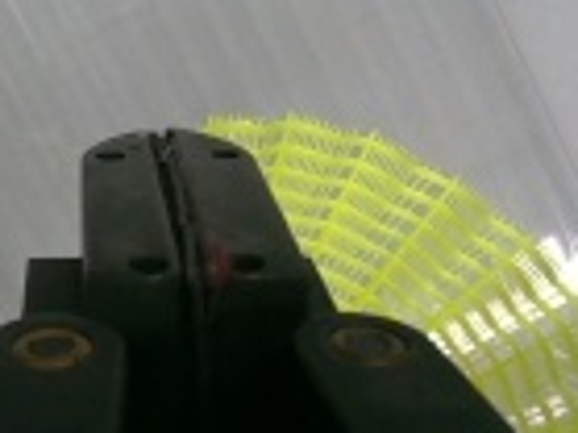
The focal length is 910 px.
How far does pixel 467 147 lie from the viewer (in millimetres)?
258

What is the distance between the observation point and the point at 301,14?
0.803ft

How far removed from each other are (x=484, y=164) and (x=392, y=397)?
19.1 centimetres

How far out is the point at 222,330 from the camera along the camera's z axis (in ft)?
0.284

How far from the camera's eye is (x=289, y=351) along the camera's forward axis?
8.5cm

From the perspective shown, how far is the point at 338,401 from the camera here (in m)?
0.074

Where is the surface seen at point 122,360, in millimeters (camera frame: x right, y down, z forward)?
(-14, 12, 77)

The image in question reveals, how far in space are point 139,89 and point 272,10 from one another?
40 millimetres

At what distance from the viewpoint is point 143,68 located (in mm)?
235

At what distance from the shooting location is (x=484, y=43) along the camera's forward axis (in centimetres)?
25.7

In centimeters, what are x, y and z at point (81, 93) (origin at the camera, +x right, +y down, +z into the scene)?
(-5.4, -3.2, 23.2)

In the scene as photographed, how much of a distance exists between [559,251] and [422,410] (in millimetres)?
202

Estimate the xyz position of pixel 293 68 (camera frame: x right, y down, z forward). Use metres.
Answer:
(0.000, -0.039, 0.245)

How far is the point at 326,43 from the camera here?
9.72 inches

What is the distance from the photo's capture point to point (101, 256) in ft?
0.293
